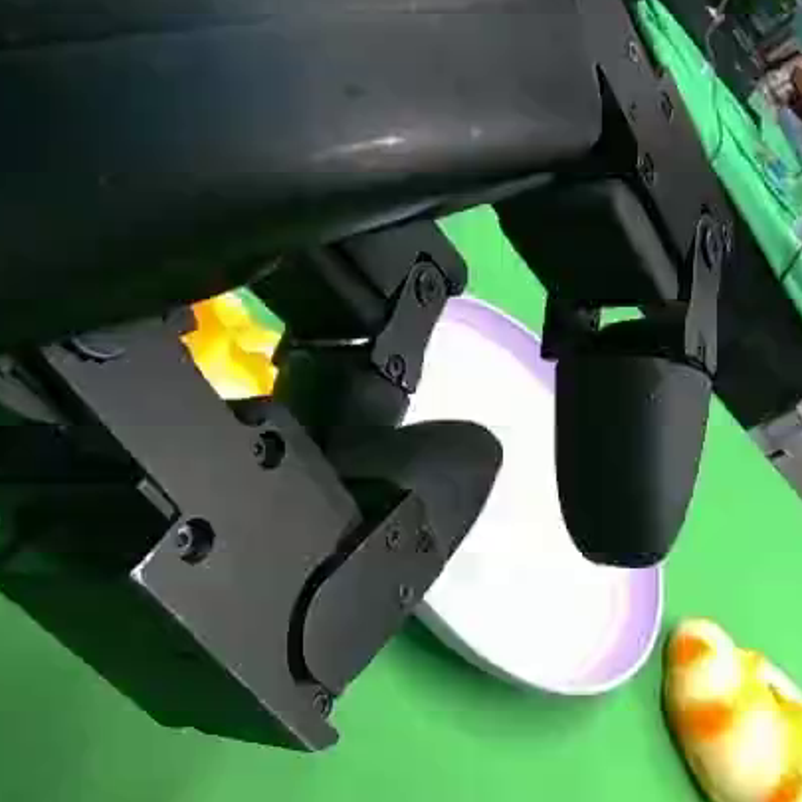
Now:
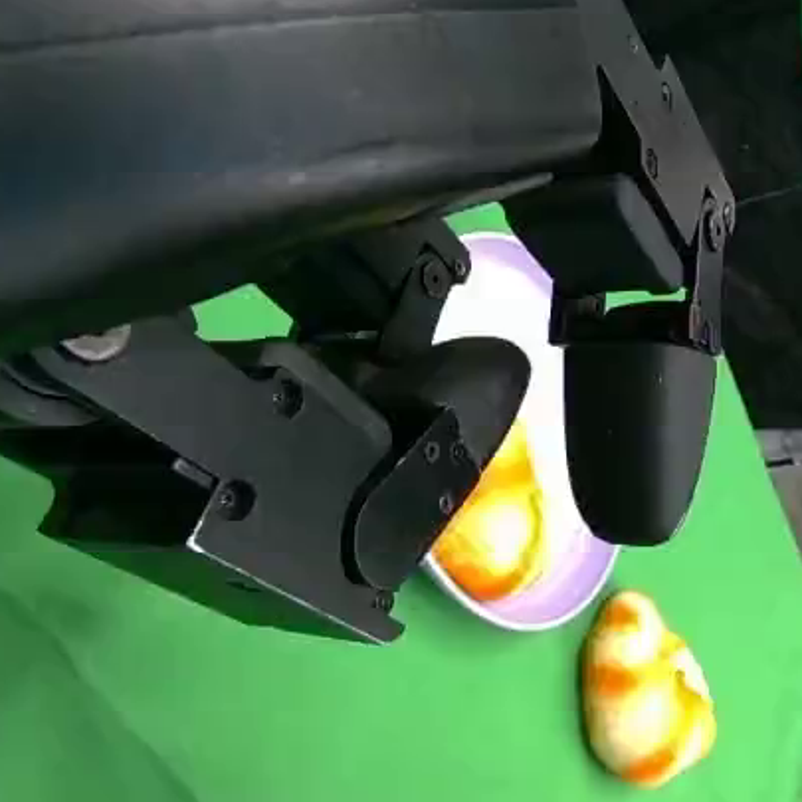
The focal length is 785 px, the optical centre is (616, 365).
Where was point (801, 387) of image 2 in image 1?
[764, 375]
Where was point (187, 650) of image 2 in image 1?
out of view
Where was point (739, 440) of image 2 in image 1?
[732, 439]
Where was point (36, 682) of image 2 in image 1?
out of view
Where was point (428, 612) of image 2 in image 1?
[490, 717]
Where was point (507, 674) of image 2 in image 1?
[598, 754]
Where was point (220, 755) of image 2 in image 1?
out of view
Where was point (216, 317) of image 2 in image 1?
hidden
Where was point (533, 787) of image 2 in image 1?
out of view
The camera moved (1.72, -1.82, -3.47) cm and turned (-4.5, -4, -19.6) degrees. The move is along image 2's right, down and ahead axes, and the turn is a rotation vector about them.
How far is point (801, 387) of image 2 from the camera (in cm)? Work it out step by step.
Same point in image 1: (764, 375)
Lens distortion: small
With the camera's turn undone = (764, 375) rotated by (4.5, 4, 19.6) degrees = (819, 373)
Disparity in x = 819 - 801 = 18 px
Pixels from centre = 819 - 616 = 203 px
Depth = (focal length × move right - pixels from centre × move ahead) / disparity = (785 × 1.72 - 203 × (-3.47)) / 18 = (1350.2 - (-704.41)) / 18 = 2054.61 / 18 = 114.1 cm
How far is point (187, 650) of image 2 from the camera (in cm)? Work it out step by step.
Same point in image 1: out of view, so can't triangulate
Estimated depth ≈ 24.2 cm
